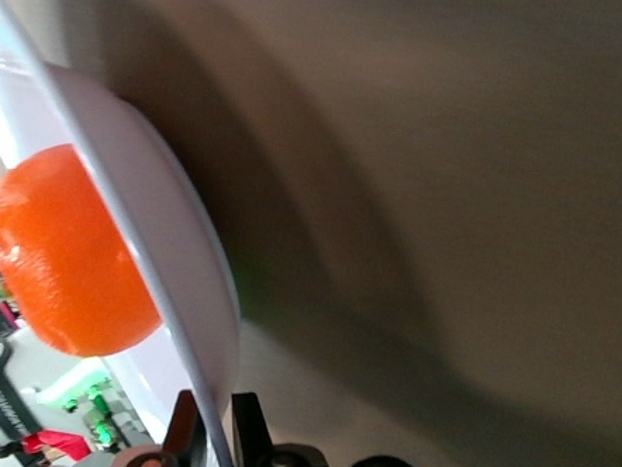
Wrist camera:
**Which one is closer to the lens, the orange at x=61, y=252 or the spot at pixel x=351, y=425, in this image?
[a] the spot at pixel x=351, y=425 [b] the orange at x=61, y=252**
[b]

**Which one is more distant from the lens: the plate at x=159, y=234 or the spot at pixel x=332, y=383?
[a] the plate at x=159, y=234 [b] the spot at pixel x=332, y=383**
[b]

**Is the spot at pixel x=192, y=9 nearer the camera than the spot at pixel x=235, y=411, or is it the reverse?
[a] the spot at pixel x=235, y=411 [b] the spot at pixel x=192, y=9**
[b]

